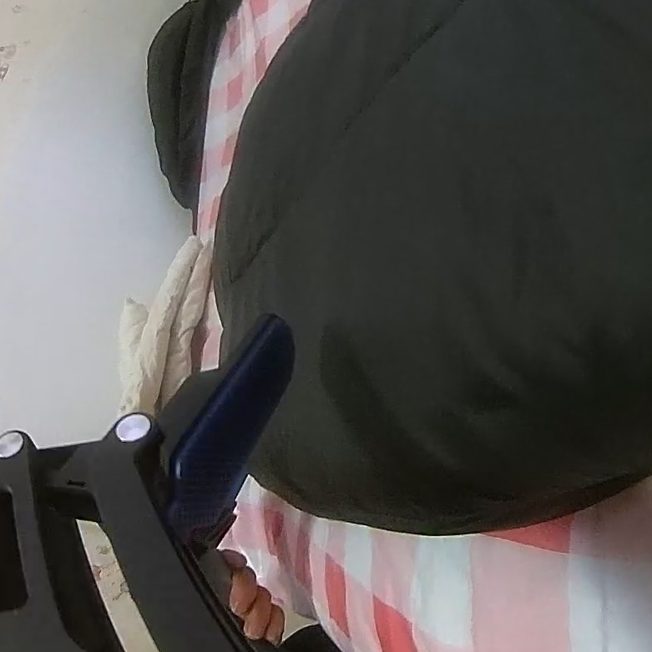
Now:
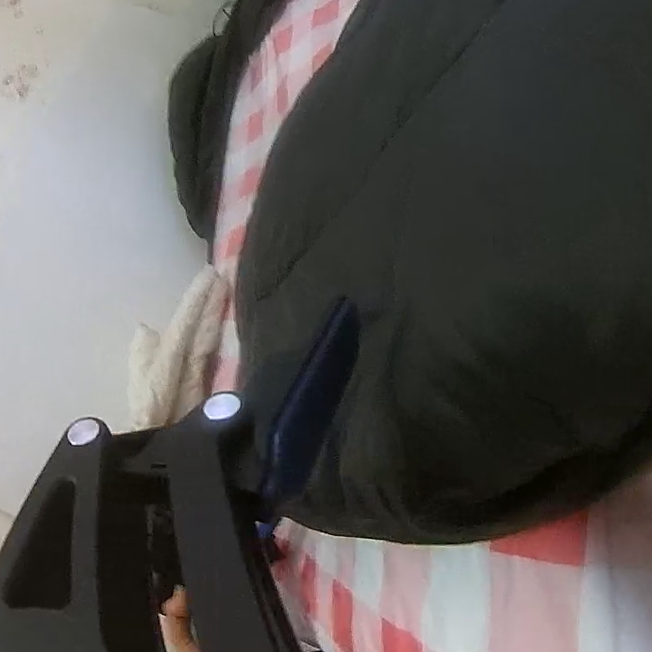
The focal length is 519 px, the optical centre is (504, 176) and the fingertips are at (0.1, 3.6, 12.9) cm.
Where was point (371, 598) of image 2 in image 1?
[362, 576]
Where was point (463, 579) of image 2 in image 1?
[447, 561]
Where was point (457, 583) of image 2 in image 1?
[441, 564]
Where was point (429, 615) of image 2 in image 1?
[417, 595]
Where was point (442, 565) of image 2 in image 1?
[427, 546]
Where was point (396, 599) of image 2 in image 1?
[387, 578]
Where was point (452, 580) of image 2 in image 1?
[436, 561]
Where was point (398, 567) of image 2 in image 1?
[387, 547]
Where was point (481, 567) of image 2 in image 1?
[463, 549]
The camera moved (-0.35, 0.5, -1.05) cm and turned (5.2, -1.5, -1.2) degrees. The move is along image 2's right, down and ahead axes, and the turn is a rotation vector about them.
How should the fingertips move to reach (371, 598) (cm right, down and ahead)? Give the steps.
Same point in image 1: (362, 576)
Lens distortion: too large to triangulate
Depth by eye ≈ 19.9 cm
Right of the camera ≈ -7.0 cm
Down from the camera ≈ 22.3 cm
From the fingertips = (right, down, depth) - fingertips = (-7.0, 22.3, 19.9) - (0.1, 3.6, 12.9) = (-7.1, 18.7, 7.0) cm
Would the fingertips close on that exact spot? no
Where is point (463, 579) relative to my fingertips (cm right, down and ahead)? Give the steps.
Same point in image 1: (447, 561)
Lens distortion: too large to triangulate
Depth by eye ≈ 15.1 cm
Right of the camera ≈ -1.5 cm
Down from the camera ≈ 15.2 cm
From the fingertips = (right, down, depth) - fingertips = (-1.5, 15.2, 15.1) - (0.1, 3.6, 12.9) = (-1.6, 11.6, 2.2) cm
Would the fingertips close on that exact spot? no
